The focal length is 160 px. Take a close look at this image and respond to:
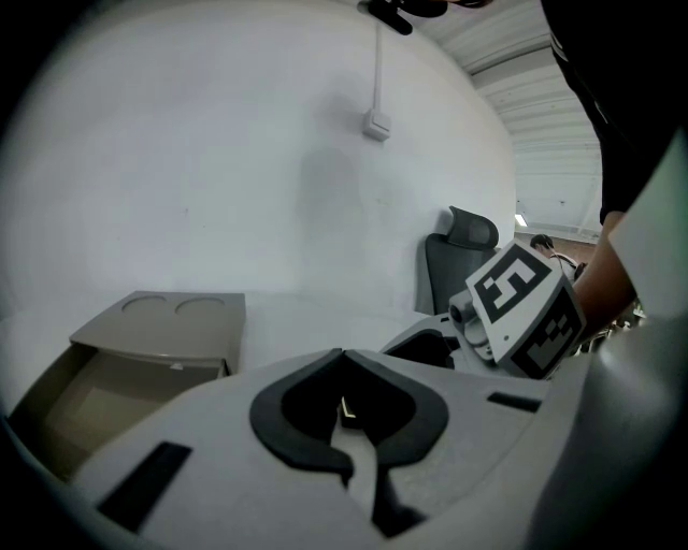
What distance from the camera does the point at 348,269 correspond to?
0.531m

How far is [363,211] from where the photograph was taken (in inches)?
19.99

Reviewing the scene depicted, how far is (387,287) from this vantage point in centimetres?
61.9

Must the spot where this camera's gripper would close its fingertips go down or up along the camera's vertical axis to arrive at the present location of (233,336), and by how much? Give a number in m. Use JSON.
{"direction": "down", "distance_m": 0.032}

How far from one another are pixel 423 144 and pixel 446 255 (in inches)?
19.31

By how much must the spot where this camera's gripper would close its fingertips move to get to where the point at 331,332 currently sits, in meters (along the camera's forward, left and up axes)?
(0.188, 0.029, -0.061)

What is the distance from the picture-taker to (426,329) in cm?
16.4

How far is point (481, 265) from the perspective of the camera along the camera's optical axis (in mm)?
675

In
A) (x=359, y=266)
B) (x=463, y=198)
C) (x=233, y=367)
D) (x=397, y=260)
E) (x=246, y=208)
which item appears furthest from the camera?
(x=463, y=198)

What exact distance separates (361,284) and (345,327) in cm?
25.7

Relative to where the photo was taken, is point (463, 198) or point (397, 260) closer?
point (397, 260)

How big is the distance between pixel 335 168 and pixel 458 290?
714 millimetres

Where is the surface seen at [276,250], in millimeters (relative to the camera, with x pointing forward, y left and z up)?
(429, 182, 60)

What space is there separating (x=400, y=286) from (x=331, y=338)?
0.456 metres

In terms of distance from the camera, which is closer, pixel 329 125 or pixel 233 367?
pixel 233 367

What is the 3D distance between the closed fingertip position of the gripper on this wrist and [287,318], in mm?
248

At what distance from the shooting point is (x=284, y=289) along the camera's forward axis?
460mm

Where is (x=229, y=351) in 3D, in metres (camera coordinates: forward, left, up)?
(0.151, 0.127, -0.089)

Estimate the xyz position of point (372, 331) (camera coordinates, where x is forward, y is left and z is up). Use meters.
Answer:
(0.322, -0.062, -0.122)

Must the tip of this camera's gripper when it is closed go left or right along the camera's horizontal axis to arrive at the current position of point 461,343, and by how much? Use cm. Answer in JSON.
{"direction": "right", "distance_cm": 9.6}

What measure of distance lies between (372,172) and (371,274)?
13.91 inches

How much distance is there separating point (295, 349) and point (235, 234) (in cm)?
33.3

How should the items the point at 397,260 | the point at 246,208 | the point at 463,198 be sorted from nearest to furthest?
the point at 246,208 < the point at 397,260 < the point at 463,198

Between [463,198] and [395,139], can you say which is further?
[463,198]

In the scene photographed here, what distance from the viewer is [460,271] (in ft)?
2.122

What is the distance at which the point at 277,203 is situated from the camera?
1.317 feet

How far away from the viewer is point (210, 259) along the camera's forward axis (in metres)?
0.361
